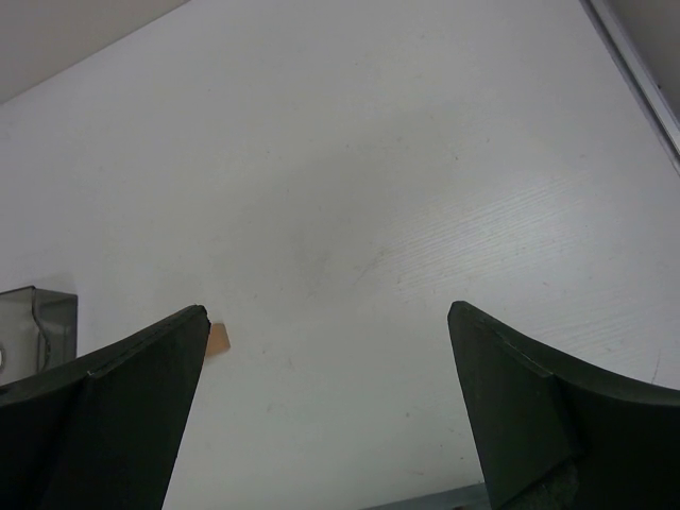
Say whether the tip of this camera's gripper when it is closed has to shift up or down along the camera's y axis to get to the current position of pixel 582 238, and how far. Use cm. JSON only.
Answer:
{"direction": "up", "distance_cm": 3.8}

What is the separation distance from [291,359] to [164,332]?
35.0 cm

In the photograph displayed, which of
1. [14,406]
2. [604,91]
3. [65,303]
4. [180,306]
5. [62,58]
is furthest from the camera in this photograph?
[62,58]

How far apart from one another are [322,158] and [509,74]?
0.730 ft

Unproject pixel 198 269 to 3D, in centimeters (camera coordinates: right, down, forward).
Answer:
(-17.5, 1.4, 50.9)

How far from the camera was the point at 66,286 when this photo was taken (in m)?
0.564

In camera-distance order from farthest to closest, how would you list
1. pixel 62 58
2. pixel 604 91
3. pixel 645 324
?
1. pixel 62 58
2. pixel 604 91
3. pixel 645 324

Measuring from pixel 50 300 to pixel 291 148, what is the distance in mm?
360

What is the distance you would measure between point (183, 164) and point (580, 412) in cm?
56.0

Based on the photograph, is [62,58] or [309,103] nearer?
[309,103]

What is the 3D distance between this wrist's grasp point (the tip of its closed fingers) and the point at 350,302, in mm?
300

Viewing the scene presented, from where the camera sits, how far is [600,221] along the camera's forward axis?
39.3 cm

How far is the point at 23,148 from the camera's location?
2.102 ft

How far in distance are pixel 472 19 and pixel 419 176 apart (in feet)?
0.641

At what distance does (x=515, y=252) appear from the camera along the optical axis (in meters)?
0.409

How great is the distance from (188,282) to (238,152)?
0.565ft

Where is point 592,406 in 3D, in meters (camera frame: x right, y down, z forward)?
(0.038, 0.023, 0.063)

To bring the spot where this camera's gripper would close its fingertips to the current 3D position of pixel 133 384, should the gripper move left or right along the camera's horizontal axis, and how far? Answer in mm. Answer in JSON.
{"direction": "left", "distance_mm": 43}

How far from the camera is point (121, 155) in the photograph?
1.907ft

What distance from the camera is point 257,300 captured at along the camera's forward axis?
47.9 centimetres

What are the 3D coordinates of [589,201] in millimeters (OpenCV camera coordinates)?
(237, -54, 400)

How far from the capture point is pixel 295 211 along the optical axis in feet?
1.598

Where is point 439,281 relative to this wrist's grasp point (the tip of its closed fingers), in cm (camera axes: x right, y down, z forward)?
(10.3, 0.4, 27.6)

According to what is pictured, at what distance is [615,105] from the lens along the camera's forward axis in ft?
1.343

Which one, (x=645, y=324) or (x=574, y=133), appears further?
(x=574, y=133)

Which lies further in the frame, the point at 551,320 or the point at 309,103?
the point at 309,103

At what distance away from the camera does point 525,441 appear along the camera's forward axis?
0.087 metres
